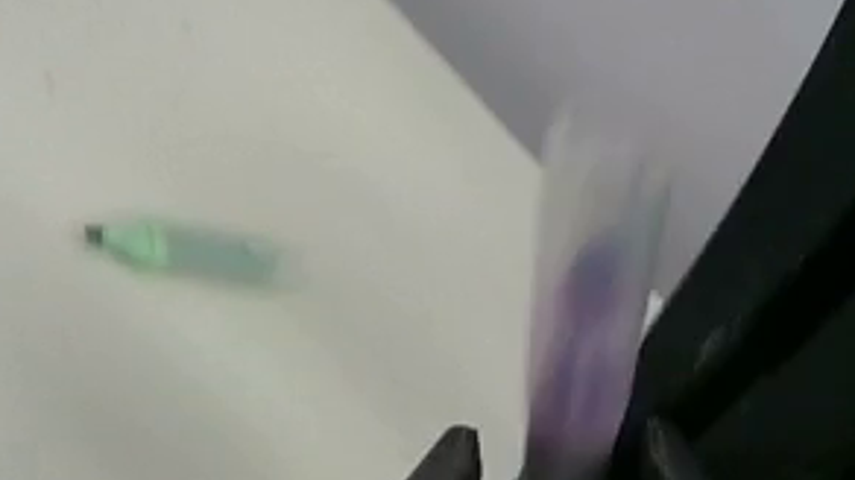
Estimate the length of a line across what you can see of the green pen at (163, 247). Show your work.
Real size ≈ 9.0 cm
Edges: (85, 236), (279, 264)
Apparent size = √((279 - 85)² + (264 - 236)²) = 196 px
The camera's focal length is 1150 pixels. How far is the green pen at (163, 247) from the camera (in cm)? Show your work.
Distance from the camera = focal length · real size / apparent size = 1150 · 9.0 / 196 = 52.8 cm
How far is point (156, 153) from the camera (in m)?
0.533
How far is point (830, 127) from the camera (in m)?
0.151
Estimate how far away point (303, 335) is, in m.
0.527
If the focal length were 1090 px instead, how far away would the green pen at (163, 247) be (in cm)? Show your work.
Distance from the camera = focal length · real size / apparent size = 1090 · 9.0 / 196 = 50.1 cm
